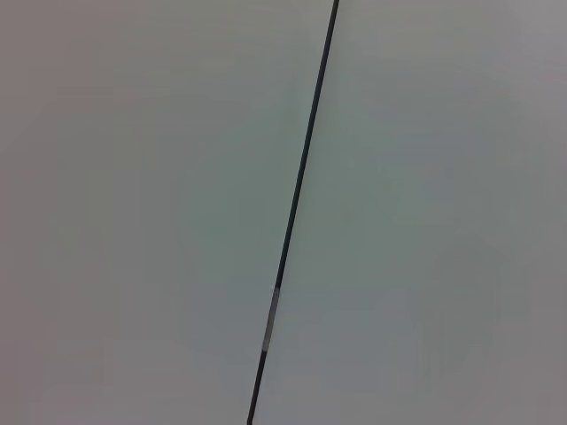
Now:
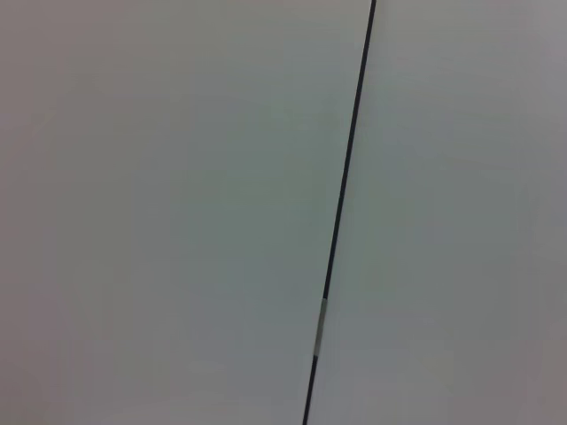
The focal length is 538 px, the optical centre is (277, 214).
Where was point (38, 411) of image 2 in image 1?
out of view
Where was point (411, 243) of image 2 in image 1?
[373, 233]
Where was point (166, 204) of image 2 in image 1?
[100, 179]
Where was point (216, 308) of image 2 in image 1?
[153, 298]
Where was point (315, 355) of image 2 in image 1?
[264, 350]
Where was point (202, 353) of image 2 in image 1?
[134, 349]
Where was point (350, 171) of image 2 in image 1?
[310, 151]
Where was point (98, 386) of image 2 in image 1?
[13, 383]
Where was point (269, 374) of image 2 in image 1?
[210, 373]
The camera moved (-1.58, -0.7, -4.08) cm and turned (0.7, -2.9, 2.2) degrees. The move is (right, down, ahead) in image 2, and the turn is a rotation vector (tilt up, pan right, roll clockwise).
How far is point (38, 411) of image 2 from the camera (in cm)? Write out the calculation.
In image 1: out of view, so can't triangulate
Depth by eye ≈ 37.6 cm
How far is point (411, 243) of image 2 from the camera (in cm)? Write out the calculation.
In image 1: (373, 233)
Lens distortion: small
With the camera's turn undone = (373, 233) rotated by (-0.7, 2.9, -2.2) degrees = (402, 236)
Disparity in x = 402 − 411 = -9 px, too small to triangulate
Depth by eye ≈ 40.1 cm
